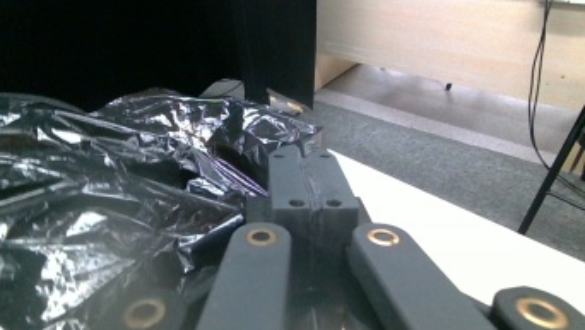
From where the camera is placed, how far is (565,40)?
1.199m

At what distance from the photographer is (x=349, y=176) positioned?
20.13 inches

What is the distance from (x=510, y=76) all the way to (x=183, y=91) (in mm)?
1332

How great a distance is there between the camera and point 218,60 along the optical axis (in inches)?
69.92

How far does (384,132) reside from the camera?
5.624 feet

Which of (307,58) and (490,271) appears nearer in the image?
(490,271)

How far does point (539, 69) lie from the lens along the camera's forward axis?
128.7cm

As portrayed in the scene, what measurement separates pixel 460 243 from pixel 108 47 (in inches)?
53.89

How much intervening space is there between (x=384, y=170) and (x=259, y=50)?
750mm

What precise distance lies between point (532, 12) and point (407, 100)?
74.3cm

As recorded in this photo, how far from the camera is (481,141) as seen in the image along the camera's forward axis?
5.263 feet

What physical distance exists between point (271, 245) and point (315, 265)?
18 millimetres

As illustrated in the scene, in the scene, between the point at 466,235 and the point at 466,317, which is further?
the point at 466,235

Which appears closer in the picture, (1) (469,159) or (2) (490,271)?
(2) (490,271)

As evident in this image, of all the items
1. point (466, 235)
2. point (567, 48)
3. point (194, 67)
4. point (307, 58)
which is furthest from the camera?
point (194, 67)

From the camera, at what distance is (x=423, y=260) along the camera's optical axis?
6.5 cm

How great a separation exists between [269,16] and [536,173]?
1175mm

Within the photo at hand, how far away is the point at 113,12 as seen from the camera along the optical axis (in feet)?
4.243

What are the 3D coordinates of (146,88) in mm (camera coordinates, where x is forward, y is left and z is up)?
(1535, 626, 330)

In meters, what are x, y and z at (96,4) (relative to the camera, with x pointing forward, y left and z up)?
(1.234, 0.689, 0.566)

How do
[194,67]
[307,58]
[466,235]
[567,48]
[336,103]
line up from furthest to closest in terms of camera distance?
[336,103], [194,67], [307,58], [567,48], [466,235]

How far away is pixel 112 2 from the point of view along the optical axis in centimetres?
127.4

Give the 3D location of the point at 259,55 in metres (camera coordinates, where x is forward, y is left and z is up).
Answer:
(1.660, 0.154, 0.497)
